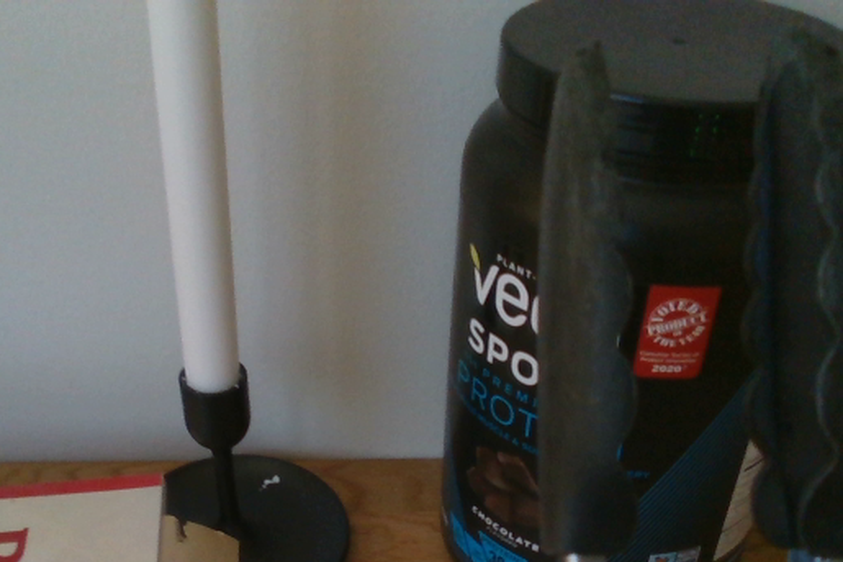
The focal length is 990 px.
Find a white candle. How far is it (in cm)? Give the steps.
Location: (185, 61)
Edge pixels: (167, 197), (227, 192)
Span in the image = √((227 - 167)² + (197 - 192)²) = 60 px
Actual span ≈ 2.0 cm
Depth = focal length · actual span / span in the image = 990 · 2.0 / 60 = 33.0 cm
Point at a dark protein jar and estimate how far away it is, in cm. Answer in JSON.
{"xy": [685, 58], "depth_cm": 29.2}
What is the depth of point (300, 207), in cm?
41.3
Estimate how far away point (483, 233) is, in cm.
32.3
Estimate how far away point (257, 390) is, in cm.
47.3
